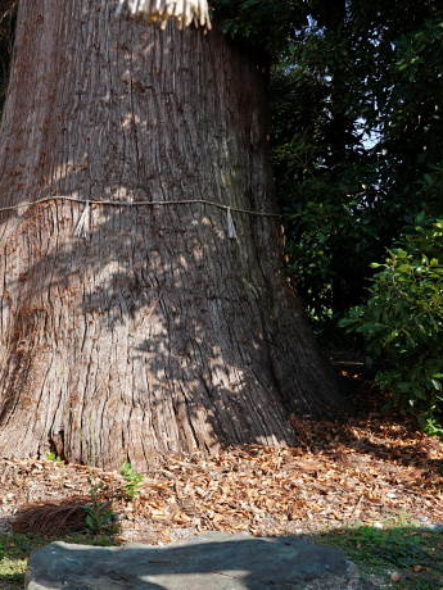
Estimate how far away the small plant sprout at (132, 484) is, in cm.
449.2
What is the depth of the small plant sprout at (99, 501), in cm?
416.4
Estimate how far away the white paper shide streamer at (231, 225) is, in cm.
587.1
